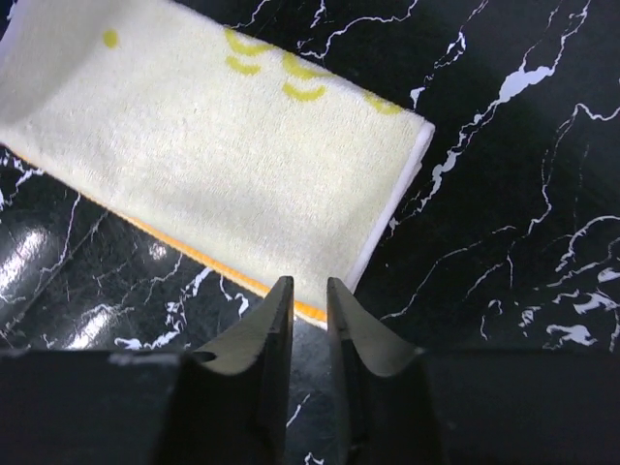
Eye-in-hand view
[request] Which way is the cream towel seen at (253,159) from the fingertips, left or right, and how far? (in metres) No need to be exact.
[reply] left 0.03 m
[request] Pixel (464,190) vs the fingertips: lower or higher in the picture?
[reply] higher
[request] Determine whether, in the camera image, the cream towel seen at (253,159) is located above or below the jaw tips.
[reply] above
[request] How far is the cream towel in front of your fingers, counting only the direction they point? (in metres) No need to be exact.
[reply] 0.09 m
